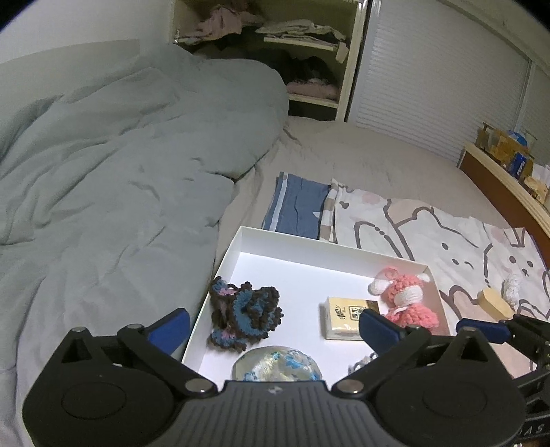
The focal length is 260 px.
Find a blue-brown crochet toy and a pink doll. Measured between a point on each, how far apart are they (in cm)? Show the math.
Blue-brown crochet toy: at (245, 314), depth ≈ 26.5 cm
Pink doll: at (402, 291), depth ≈ 32.5 cm
Difference in the image plane ≈ 20.8 cm
Depth difference = 32.5 − 26.5 = 6.0 cm
Straight-line distance = √(difference in the image plane² + depth difference²) = √(20.8² + 6.0²) = 21.6 cm
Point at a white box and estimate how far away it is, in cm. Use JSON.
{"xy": [308, 270], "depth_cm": 38.3}
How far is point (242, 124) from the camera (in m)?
0.60
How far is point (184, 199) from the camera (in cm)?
34.9
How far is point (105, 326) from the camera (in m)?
0.19
